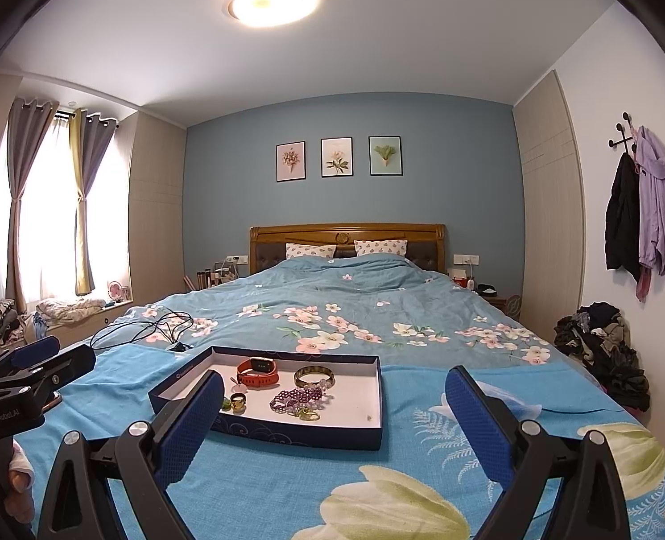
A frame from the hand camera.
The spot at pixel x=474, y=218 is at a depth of 226 centimeters.
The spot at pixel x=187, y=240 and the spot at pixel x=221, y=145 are 113 centimeters apart.
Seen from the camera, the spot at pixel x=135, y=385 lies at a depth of 32 centimeters.
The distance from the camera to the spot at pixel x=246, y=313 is 98 centimeters.
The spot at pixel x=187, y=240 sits 280 centimeters from the camera.
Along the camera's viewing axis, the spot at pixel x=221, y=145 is 262 centimeters out.
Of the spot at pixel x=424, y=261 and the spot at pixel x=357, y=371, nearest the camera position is the spot at pixel x=357, y=371.
